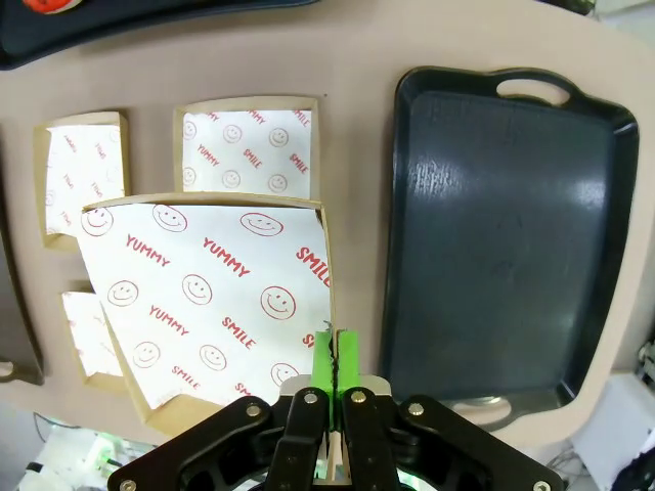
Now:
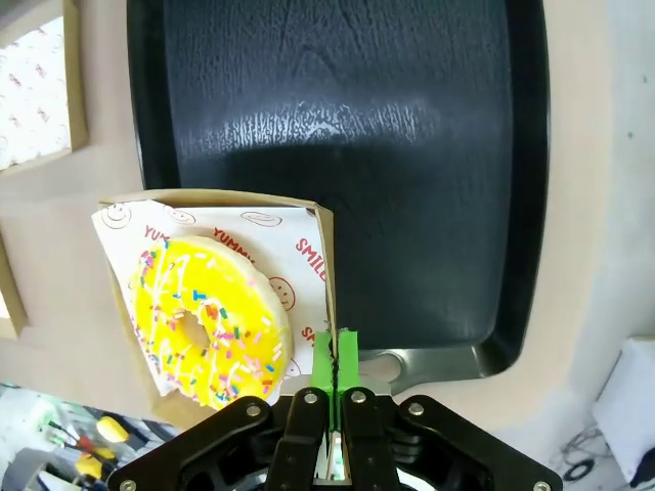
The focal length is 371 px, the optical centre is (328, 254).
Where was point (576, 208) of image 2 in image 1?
[616, 305]
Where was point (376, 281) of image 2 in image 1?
[508, 354]
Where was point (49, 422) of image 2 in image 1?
[108, 460]
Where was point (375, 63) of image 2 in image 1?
[539, 224]
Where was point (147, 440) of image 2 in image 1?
hidden
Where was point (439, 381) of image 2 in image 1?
[531, 412]
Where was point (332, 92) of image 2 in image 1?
[513, 240]
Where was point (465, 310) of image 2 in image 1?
[549, 368]
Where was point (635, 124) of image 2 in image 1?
hidden
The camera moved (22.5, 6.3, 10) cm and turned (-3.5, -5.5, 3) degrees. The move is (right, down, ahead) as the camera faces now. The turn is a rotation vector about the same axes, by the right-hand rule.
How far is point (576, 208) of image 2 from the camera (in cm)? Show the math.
In image 1: (616, 305)
Lens distortion: too large to triangulate
Estimated depth ≈ 25.5 cm
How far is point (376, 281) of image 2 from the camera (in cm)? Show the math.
In image 1: (508, 354)
Lens distortion: too large to triangulate
Estimated depth ≈ 28.8 cm
